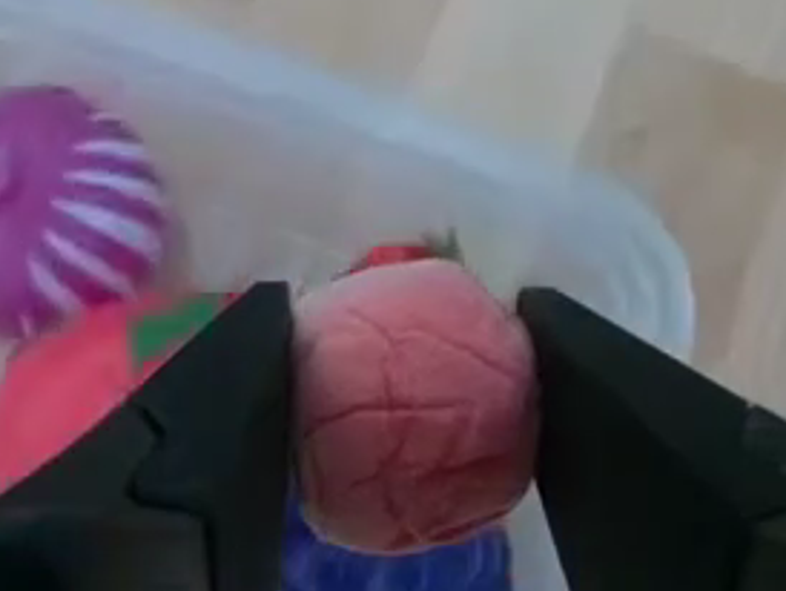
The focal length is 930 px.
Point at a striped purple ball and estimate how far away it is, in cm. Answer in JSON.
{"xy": [35, 196], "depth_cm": 18.7}
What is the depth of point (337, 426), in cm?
9.0
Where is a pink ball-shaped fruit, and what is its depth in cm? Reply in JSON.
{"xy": [414, 348], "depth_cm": 9.2}
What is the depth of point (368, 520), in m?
0.09
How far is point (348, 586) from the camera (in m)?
0.16
